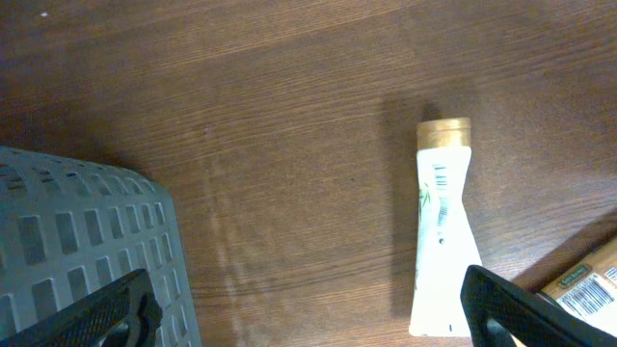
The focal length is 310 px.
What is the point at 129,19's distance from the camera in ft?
1.220

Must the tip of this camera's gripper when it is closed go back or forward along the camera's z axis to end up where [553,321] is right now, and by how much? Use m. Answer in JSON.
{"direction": "back", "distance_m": 0.032}

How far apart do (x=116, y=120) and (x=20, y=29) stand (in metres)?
0.174

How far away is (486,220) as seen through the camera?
1.061 feet

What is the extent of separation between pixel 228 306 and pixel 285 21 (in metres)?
0.329

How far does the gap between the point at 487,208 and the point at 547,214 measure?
2.30 inches

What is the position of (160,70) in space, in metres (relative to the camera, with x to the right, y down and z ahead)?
(-0.176, -0.122, 0.367)

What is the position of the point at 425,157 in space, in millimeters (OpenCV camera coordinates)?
(111, -16, 301)

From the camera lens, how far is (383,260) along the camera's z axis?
33.6cm

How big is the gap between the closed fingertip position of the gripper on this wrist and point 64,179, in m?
0.202

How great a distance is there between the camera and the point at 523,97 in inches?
12.57

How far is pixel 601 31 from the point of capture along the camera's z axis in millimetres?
311

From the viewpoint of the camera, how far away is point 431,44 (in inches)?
13.01

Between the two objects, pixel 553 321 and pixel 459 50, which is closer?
pixel 553 321

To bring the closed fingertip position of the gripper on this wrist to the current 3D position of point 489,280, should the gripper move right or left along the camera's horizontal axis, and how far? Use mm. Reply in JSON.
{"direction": "right", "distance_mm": 48}

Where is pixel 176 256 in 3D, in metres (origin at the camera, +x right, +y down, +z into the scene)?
(-0.146, 0.090, 0.341)

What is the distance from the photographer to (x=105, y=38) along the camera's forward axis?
37.5cm

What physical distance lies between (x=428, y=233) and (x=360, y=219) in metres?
0.071

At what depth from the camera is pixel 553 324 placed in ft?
0.206

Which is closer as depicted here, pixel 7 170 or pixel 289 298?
pixel 7 170

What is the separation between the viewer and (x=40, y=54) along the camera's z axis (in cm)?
38.5

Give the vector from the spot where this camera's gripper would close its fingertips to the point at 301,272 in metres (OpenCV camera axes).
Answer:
(-0.009, 0.075, 0.251)

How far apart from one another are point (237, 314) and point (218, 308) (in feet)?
0.077

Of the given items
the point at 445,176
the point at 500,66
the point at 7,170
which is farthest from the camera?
the point at 500,66

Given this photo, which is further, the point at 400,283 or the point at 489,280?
the point at 400,283

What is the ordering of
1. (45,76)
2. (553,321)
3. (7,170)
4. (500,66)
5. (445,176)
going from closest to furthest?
(553,321)
(7,170)
(445,176)
(500,66)
(45,76)

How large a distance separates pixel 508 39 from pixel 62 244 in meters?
0.422
